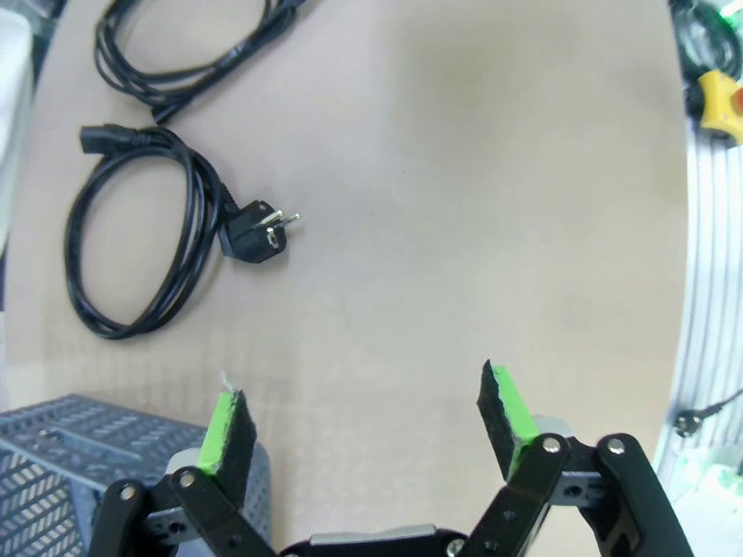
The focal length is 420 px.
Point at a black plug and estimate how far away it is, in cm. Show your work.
Position in the image: (251, 234)
Endpoints: (225, 220), (286, 243)
Span in pixels = sqrt((286 - 225)**2 + (243 - 220)**2) = 65 px
Physical span ~ 4.3 cm
Distance = focal length * physical span / span in pixels = 420 * 4.3 / 65 = 27.8 cm
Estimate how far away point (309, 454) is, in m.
0.284
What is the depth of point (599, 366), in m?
0.275
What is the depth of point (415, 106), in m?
0.275
